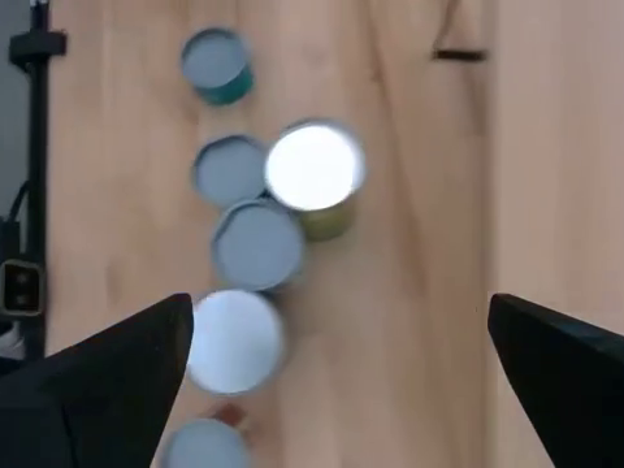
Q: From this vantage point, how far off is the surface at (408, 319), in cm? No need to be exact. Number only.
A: 35
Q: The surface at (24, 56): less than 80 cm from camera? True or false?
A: True.
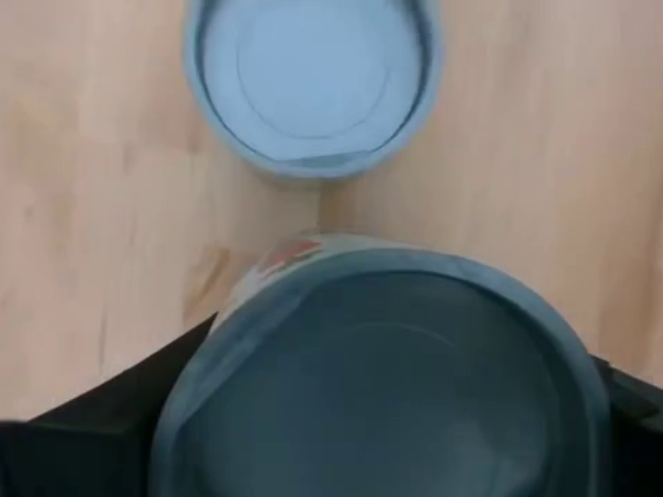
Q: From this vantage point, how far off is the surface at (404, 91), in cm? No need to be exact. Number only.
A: 12
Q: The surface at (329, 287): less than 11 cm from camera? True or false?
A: True.
